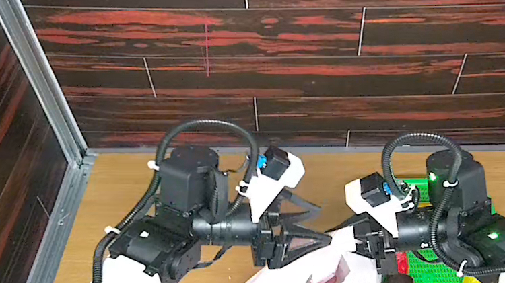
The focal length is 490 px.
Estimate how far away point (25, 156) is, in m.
1.023
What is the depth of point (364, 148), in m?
1.230
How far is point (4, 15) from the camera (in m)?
0.942
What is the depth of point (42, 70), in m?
1.047
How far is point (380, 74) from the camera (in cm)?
107.7
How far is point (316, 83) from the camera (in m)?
1.086
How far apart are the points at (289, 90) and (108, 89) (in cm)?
39.8
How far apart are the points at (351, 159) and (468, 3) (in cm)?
44.7
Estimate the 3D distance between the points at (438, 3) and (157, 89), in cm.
61.5
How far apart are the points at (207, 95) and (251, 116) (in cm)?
11.6
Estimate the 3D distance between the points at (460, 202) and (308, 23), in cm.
54.4
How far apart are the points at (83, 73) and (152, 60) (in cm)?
16.7
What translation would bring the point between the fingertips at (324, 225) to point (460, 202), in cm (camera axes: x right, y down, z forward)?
15.8, -3.2, -8.0
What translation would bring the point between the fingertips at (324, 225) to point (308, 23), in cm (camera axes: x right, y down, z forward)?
-1.1, -38.2, 30.2
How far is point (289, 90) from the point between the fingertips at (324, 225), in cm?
51.1
